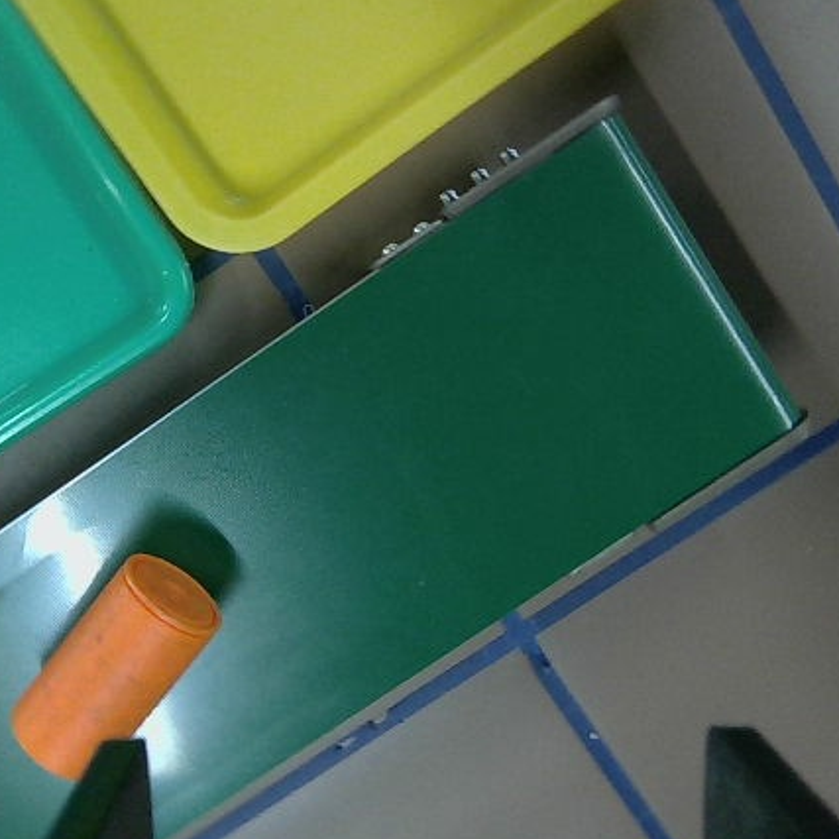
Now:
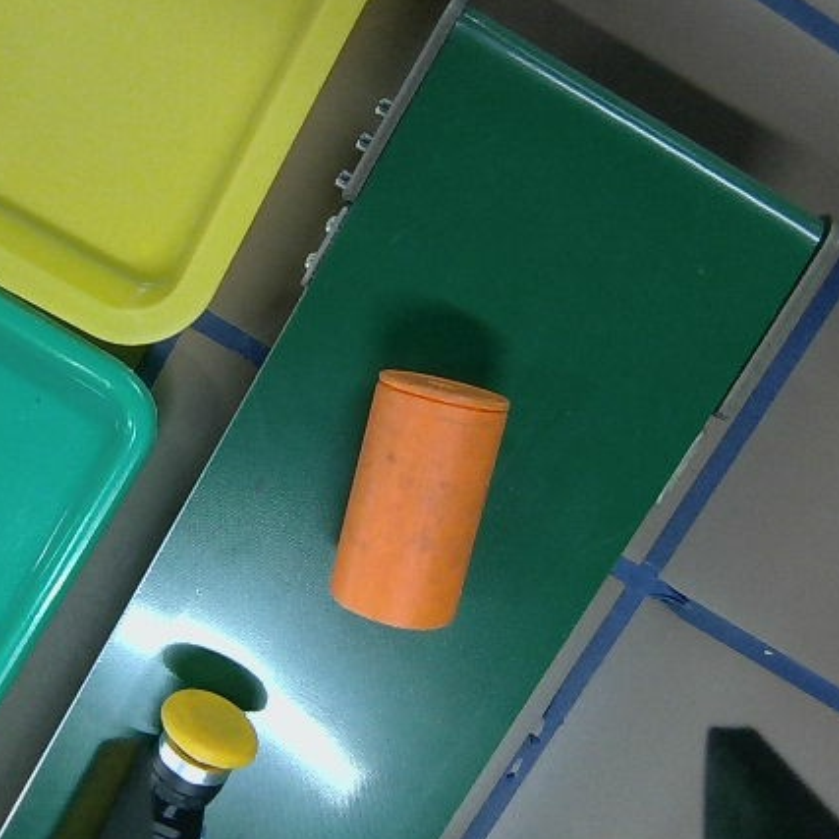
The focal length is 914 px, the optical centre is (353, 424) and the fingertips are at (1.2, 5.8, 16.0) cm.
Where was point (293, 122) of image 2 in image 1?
[424, 128]
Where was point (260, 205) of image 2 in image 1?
[366, 180]
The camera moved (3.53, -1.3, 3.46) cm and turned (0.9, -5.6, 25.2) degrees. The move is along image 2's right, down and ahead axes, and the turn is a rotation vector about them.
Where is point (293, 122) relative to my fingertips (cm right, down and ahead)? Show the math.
Match in image 1: (424, 128)
Lens distortion: small
Without the rotation = (424, 128) rotated by (-0.9, 5.6, -25.2) degrees = (381, 120)
Shift in x = 381 - 293 = 88 px
Pixels from centre = 381 - 353 = 28 px
Depth = (focal length * move right - pixels from centre * move ahead) / shift = (914 * 3.53 - 28 * 3.46) / 88 = (3226.42 - 96.88) / 88 = 3129.54 / 88 = 35.6 cm
Right of the camera = (x - centre x) * depth / focal length = (293 - 353) * 35.6 / 914 = -2.3 cm
Down from the camera = (y - centre y) * depth / focal length = (122 - 424) * 35.6 / 914 = -11.8 cm
Offset = (right, down, depth) - fingertips = (-2.3, -11.8, 35.6) - (1.2, 5.8, 16.0) = (-3.5, -17.6, 19.6) cm
Between the fingers? no
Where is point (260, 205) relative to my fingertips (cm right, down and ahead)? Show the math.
Match in image 1: (366, 180)
Lens distortion: small
Without the rotation = (366, 180) rotated by (-0.9, 5.6, -25.2) degrees = (351, 193)
Shift in x = 351 - 260 = 91 px
Pixels from centre = 351 - 353 = -2 px
Depth = (focal length * move right - pixels from centre * move ahead) / shift = (914 * 3.53 - (-2) * 3.46) / 91 = (3226.42 - (-6.92)) / 91 = 3233.34 / 91 = 35.5 cm
Right of the camera = (x - centre x) * depth / focal length = (260 - 353) * 35.5 / 914 = -3.6 cm
Down from the camera = (y - centre y) * depth / focal length = (205 - 424) * 35.5 / 914 = -8.5 cm
Offset = (right, down, depth) - fingertips = (-3.6, -8.5, 35.5) - (1.2, 5.8, 16.0) = (-4.8, -14.3, 19.5) cm
Between the fingers? no
